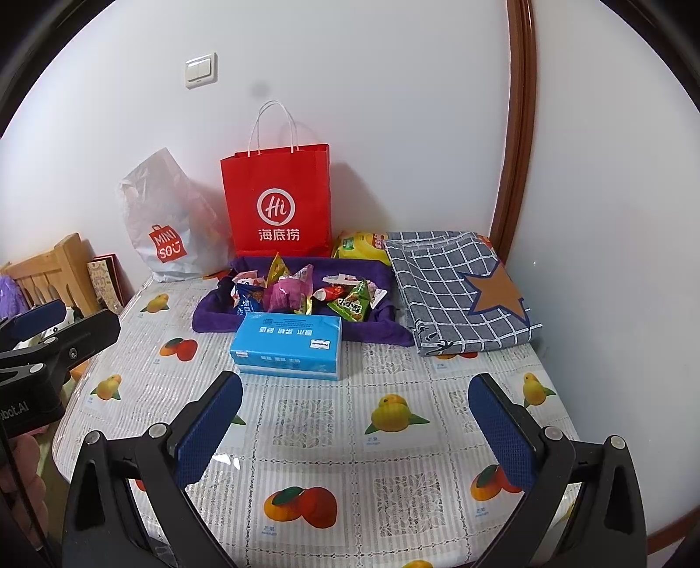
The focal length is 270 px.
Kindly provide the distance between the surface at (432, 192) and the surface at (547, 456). about 68.7 cm
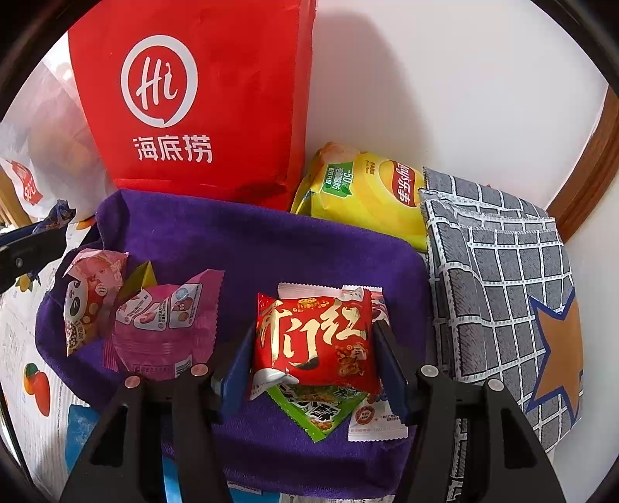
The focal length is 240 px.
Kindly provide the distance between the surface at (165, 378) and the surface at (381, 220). about 21.5 cm
